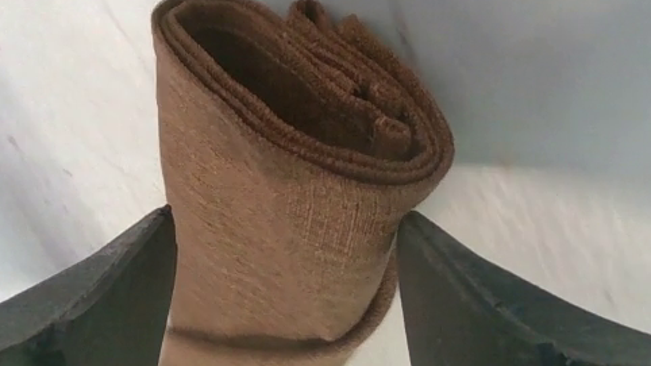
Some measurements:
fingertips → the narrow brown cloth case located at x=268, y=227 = 7 mm
